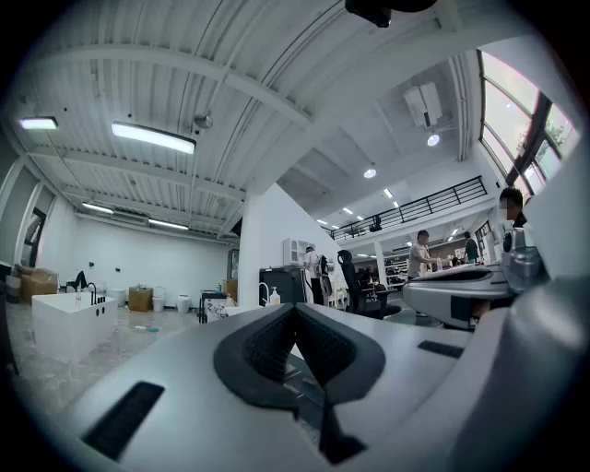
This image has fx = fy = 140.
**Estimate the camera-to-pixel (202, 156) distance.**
1.7 m

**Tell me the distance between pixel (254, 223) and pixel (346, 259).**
1.5 m

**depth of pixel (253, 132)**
1.5 m

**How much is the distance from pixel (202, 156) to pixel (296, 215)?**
3.0 m

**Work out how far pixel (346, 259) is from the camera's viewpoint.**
1.6 m

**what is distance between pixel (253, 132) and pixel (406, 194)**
8.2 m

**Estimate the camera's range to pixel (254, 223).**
2.3 m

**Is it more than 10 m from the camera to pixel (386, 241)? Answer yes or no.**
No

